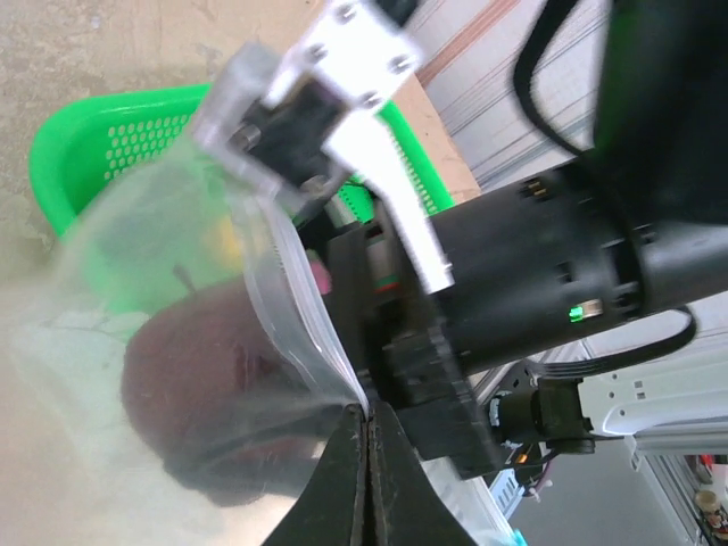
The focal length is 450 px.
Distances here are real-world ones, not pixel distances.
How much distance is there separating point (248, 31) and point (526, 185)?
1.730 ft

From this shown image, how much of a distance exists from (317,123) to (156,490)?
0.326 m

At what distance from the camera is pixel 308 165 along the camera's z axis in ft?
0.343

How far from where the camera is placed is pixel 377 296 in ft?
0.418

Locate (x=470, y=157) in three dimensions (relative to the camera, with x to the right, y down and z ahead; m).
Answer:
(0.204, -0.207, 0.815)

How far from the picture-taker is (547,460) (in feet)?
1.910

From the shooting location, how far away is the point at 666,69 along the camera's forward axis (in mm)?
88

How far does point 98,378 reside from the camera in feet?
1.018

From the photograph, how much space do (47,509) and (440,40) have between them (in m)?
0.817

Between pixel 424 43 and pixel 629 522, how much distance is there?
2.835 ft

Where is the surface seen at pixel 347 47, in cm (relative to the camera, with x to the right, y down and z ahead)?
(-0.2, -4.3, 8.5)

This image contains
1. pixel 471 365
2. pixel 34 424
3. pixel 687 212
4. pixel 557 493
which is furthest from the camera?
pixel 557 493

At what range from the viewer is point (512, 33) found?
696 mm

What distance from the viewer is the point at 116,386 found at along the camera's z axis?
31.0 centimetres

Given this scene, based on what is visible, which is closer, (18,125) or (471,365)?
(471,365)

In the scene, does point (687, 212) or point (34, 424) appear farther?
point (34, 424)

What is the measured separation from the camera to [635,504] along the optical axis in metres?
0.712
